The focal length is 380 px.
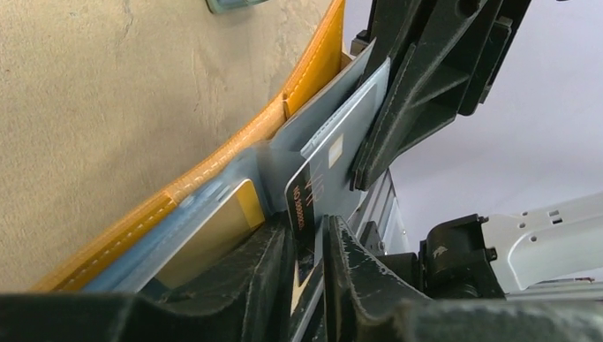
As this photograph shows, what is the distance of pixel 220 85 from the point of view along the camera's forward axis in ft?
0.860

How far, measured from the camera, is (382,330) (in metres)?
0.031

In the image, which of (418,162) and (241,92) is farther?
(418,162)

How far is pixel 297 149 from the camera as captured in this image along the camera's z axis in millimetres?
119

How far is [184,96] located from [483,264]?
30.0 cm

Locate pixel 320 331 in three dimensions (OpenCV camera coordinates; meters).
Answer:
(0.017, 0.138, 0.331)

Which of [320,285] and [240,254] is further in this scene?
[320,285]

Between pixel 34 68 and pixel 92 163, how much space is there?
4.2 centimetres

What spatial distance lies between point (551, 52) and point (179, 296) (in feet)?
2.075

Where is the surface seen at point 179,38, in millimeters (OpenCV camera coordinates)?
(-73, -80, 232)

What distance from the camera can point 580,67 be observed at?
0.521 meters

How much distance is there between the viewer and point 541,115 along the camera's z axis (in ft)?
1.851

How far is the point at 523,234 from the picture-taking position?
1.121 feet

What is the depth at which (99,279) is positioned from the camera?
0.091m

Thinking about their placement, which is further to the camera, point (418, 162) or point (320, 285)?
point (418, 162)

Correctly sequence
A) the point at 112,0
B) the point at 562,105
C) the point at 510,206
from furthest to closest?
the point at 510,206
the point at 562,105
the point at 112,0

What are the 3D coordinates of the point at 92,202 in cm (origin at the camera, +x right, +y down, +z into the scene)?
(-8.6, 1.3, 16.4)

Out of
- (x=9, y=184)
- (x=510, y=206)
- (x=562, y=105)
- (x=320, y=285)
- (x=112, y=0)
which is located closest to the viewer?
(x=9, y=184)

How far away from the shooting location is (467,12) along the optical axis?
0.467ft

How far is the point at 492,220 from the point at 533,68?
313 mm

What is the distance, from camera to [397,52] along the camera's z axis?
0.149 meters

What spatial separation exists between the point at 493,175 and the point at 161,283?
25.26 inches

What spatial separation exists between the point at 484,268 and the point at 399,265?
0.091m
